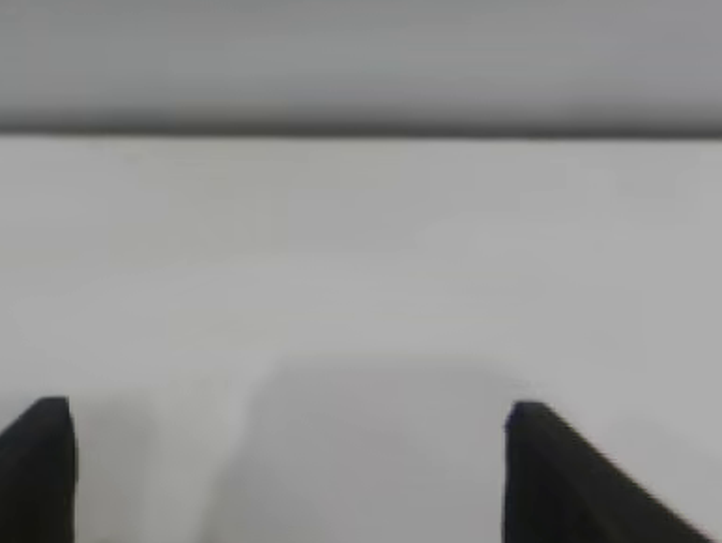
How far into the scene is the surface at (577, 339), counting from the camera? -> Roughly 29.6 cm.
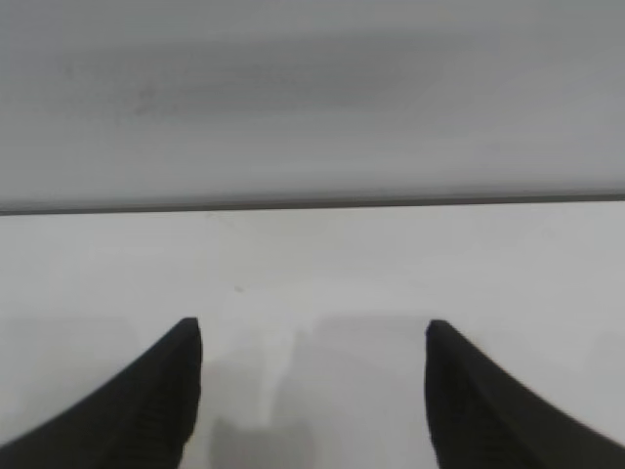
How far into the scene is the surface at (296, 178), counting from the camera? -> Roughly 33.6 cm.
